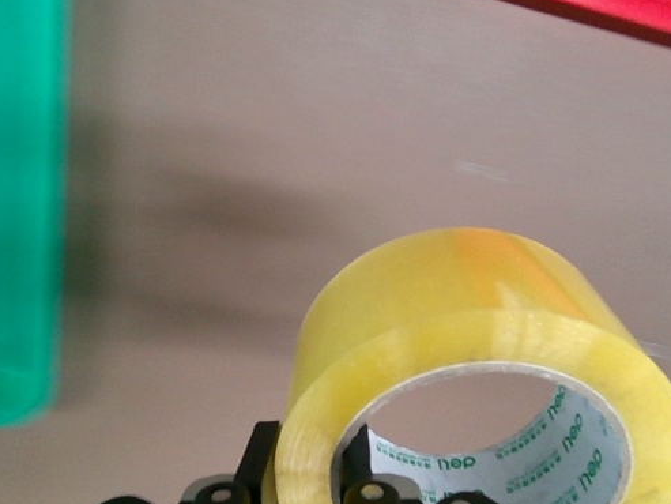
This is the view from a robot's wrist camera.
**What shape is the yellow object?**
It is a thick ring with a round hole through the middle.

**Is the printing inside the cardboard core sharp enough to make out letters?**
Yes, the green letters inside the core can be made out, though the picture is a little soft.

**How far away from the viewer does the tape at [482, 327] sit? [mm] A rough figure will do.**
119mm

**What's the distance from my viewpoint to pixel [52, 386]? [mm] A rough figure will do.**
391mm

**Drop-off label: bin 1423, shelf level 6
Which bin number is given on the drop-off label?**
The drop-off label gives bin 1423.

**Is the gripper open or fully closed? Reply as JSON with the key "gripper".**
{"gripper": "open"}

